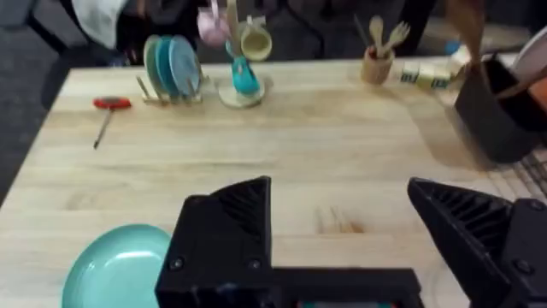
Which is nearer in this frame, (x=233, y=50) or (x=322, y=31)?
(x=233, y=50)

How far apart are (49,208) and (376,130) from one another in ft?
2.011

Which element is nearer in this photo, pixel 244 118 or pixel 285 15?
pixel 244 118

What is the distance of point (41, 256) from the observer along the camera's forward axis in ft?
1.635

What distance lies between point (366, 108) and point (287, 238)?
1.037 feet

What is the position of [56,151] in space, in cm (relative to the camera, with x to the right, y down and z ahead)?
(-42.2, -1.0, 61.3)

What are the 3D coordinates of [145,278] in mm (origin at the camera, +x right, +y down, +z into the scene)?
(-189, 183, 471)

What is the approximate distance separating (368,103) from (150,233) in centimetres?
48.0

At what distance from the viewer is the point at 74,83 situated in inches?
28.37

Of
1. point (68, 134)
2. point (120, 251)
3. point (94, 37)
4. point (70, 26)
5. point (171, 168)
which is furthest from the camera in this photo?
point (70, 26)

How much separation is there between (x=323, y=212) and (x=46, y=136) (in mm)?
576

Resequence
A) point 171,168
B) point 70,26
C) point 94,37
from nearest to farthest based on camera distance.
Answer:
point 171,168 → point 94,37 → point 70,26

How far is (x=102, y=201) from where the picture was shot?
548 millimetres

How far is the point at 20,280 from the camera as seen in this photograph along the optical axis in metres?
0.479

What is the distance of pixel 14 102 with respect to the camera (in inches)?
75.99

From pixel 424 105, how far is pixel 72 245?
693mm

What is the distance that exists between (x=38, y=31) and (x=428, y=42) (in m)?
2.050

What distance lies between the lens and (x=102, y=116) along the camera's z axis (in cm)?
65.8

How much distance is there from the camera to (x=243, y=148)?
1.951 feet

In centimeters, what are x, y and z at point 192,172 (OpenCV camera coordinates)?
(-14.3, 2.8, 57.1)

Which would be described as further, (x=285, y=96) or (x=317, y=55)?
(x=317, y=55)

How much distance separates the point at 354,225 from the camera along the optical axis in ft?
1.643

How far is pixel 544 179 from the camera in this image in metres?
0.525
